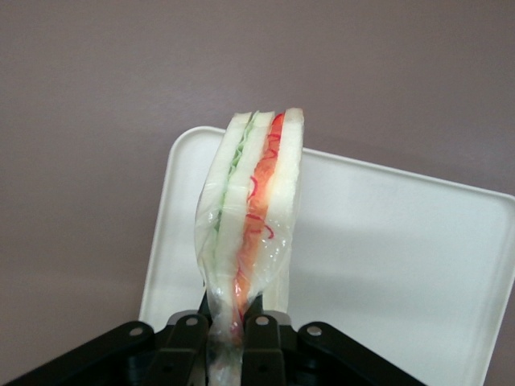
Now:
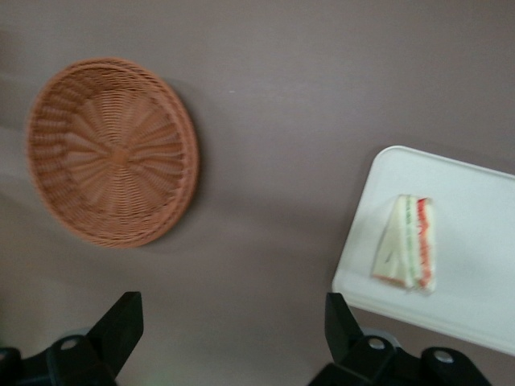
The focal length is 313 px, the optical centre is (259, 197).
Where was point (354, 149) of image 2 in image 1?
[144, 139]
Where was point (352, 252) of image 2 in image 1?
[160, 300]
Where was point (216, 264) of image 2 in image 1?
out of view
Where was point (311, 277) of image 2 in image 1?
hidden
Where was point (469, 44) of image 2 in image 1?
out of view
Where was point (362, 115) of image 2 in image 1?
[149, 85]
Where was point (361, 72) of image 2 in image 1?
[139, 20]
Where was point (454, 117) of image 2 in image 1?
[281, 84]
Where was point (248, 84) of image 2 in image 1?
out of view
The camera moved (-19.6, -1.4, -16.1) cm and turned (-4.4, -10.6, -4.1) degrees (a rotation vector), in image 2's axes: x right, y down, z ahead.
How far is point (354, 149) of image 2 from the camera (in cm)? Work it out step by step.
Match in image 1: (144, 139)
Lens distortion: small
With the camera's turn undone = (144, 139) rotated by (4.4, 10.6, 4.1) degrees = (210, 111)
Shift in x = 210 - 354 = -144 px
Pixels from centre = 210 - 259 = -49 px
Depth = (focal length × move right - pixels from centre × move ahead) / shift = (313 × (-19.6) - (-49) × (-16.1)) / (-144) = (-6134.8 - 788.9) / (-144) = -6923.7 / (-144) = 48.1 cm
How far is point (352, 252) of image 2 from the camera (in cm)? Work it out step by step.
Match in image 1: (160, 300)
Lens distortion: small
With the camera's turn undone = (160, 300) rotated by (4.4, 10.6, 4.1) degrees = (216, 265)
Shift in x = 216 - 352 = -136 px
Pixels from centre = 216 - 259 = -43 px
Depth = (focal length × move right - pixels from centre × move ahead) / shift = (313 × (-19.6) - (-43) × (-16.1)) / (-136) = (-6134.8 - 692.3) / (-136) = -6827.1 / (-136) = 50.2 cm
